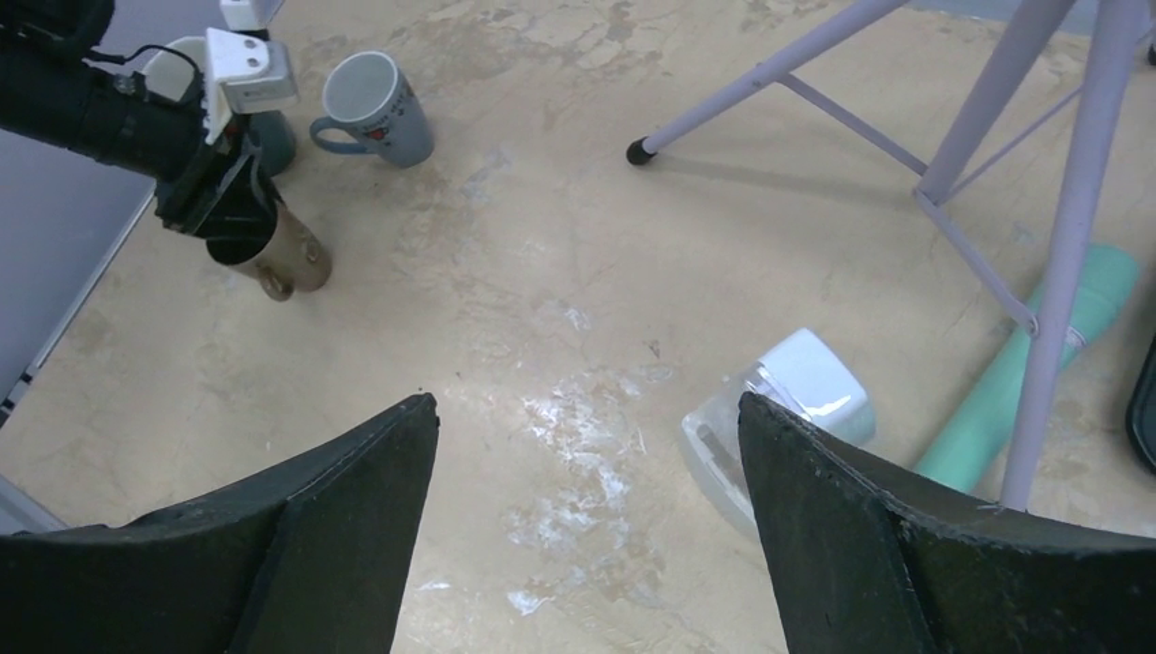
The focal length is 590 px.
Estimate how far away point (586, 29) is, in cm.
55.7
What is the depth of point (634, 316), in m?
0.461
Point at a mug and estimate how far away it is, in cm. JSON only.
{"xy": [371, 105], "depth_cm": 48.6}
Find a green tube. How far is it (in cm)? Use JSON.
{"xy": [969, 443], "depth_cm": 35.8}
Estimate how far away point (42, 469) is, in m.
0.544
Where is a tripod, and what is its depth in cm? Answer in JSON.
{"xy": [1114, 40], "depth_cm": 21.8}
